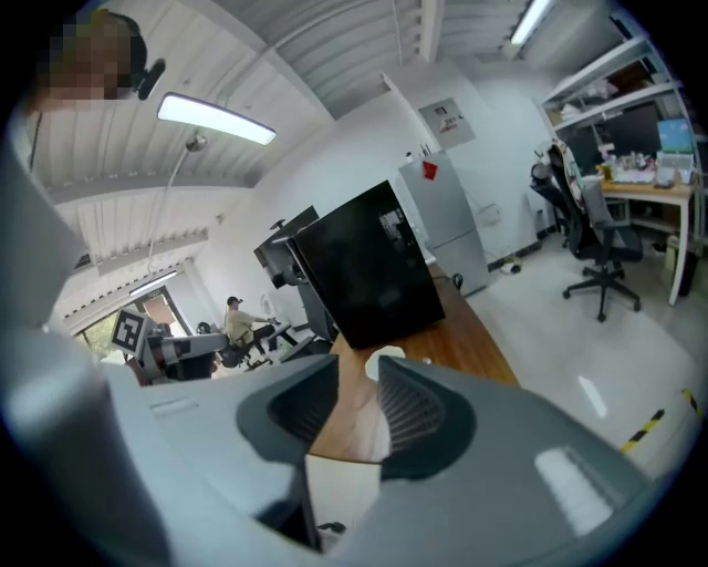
How much distance lies between the surface at <349, 306> and the surface at <374, 230>, point to point?
~0.26 metres
how far is the surface at <443, 249> from the surface at <321, 350> in real life
~1.41 metres
How far away from the viewer does the surface at <349, 306> sit?
~0.55 metres
How far is the surface at <206, 318> away from the surface at <490, 203>?
~5.88 metres
